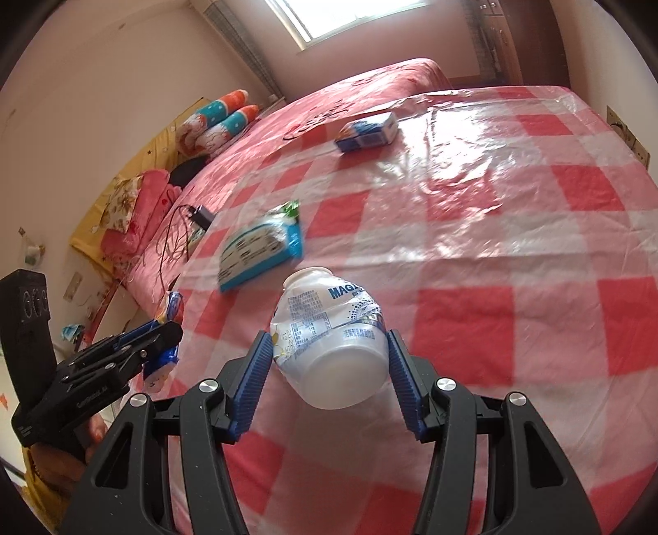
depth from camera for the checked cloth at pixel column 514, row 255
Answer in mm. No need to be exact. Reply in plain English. 121 millimetres.
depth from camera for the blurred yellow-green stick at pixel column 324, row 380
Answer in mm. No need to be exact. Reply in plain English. No blurred yellow-green stick in view, so I can't say.
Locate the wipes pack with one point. column 259, row 251
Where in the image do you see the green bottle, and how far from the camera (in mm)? No green bottle in view, so I can't say.
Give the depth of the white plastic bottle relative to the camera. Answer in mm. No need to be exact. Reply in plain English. About 99 millimetres from the camera.
